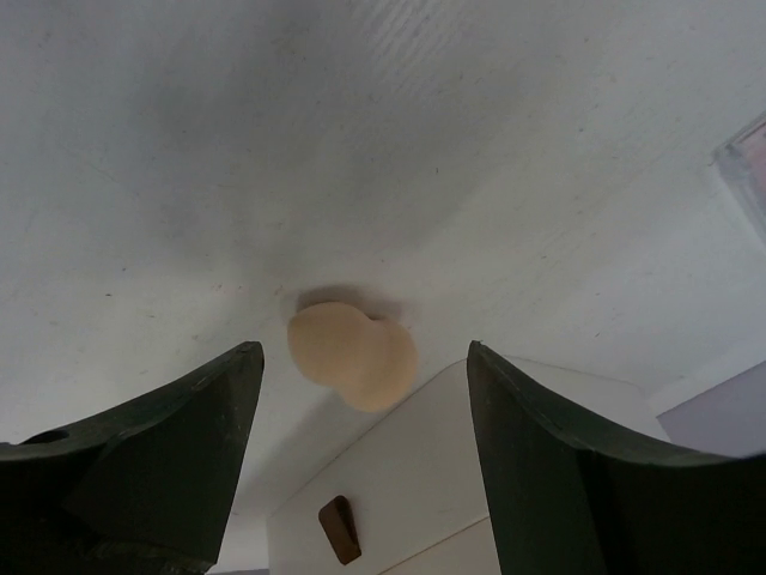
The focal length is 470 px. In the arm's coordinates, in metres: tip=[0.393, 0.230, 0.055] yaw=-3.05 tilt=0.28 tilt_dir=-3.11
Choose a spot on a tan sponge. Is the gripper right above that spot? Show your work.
Tan sponge: at (353, 371)
Going straight down, the gripper lands at: (339, 264)
Gap right in the image ~ -0.002 m
Gap up in the image ~ -0.027 m
Image right, in the arm's axes = (cos(yaw), sin(yaw)) = (cos(-3.05), sin(-3.05)) = (-0.996, -0.091)
Image up, in the arm's axes = (-sin(yaw), cos(yaw)) = (0.091, -0.996)
Move = gap right * image right + gap up * image up = -0.002 * (-0.996, -0.091) + (-0.027) * (0.091, -0.996) = (0.000, 0.027) m
New position = tip + move = (0.393, 0.230) + (0.000, 0.027) = (0.393, 0.257) m
Distance to move = sqrt(0.000**2 + 0.027**2) = 0.027 m
Lined up (within 0.02 m)? 0.027 >= 0.02, so no
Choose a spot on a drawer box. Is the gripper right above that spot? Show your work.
Drawer box: at (402, 472)
Going straight down, the gripper lands at: (339, 264)
Gap right in the image ~ 0.018 m
Gap up in the image ~ -0.139 m
Image right, in the arm's axes = (cos(yaw), sin(yaw)) = (cos(-3.05), sin(-3.05)) = (-0.996, -0.091)
Image up, in the arm's axes = (-sin(yaw), cos(yaw)) = (0.091, -0.996)
Move = gap right * image right + gap up * image up = 0.018 * (-0.996, -0.091) + (-0.139) * (0.091, -0.996) = (-0.031, 0.137) m
New position = tip + move = (0.393, 0.230) + (-0.031, 0.137) = (0.362, 0.367) m
Distance to move = sqrt((-0.031)**2 + 0.137**2) = 0.140 m
Lined up (within 0.02 m)? 0.140 >= 0.02, so no
